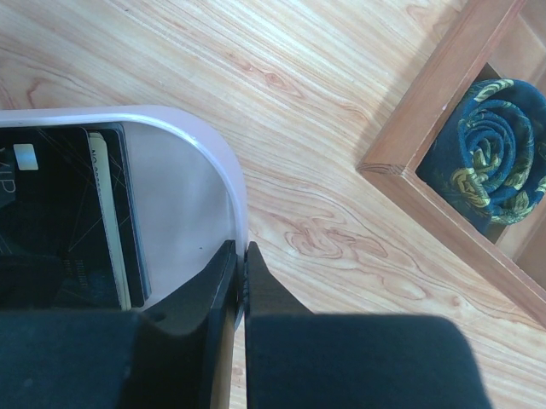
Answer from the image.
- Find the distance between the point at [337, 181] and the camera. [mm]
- 252 mm
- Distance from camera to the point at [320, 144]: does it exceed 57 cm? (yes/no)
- No
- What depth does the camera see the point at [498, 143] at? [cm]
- 23.8 cm
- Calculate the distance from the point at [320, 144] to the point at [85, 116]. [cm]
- 15.2 cm
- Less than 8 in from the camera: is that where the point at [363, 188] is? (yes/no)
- No
